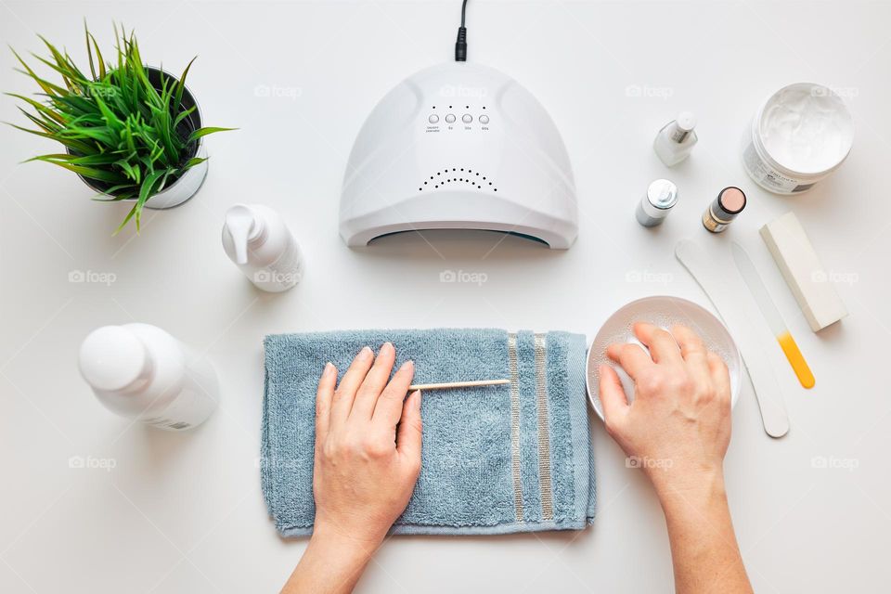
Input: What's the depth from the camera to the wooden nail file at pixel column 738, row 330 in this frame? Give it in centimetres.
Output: 62.4 cm
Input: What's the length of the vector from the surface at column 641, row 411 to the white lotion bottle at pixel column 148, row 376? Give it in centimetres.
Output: 36.4 cm
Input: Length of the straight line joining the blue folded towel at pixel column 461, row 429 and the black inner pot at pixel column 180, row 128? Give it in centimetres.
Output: 35.0 cm
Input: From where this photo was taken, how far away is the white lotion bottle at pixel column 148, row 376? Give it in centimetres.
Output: 50.3 cm
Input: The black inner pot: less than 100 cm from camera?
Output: Yes
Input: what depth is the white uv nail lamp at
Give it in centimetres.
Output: 57.2 cm
